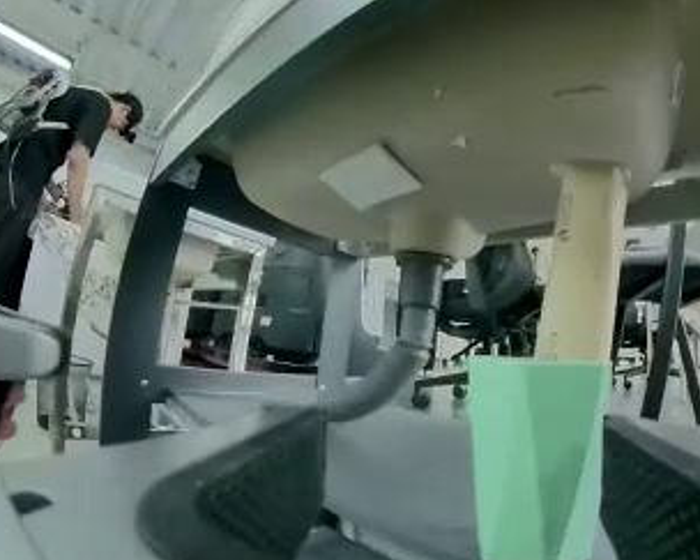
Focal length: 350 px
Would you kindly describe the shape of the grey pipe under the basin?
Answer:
It is a round tube that bends to one side.
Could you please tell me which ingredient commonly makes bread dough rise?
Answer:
Yeast
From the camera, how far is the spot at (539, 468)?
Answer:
roughly 114mm
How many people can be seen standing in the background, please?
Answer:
Just one person
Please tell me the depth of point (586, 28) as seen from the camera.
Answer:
roughly 129mm
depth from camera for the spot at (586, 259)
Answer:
roughly 143mm
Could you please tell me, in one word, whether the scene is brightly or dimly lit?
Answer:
Brightly
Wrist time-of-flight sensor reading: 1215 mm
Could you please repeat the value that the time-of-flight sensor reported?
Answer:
The time-of-flight sensor reported 1215 mm.
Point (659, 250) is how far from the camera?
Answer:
roughly 529mm
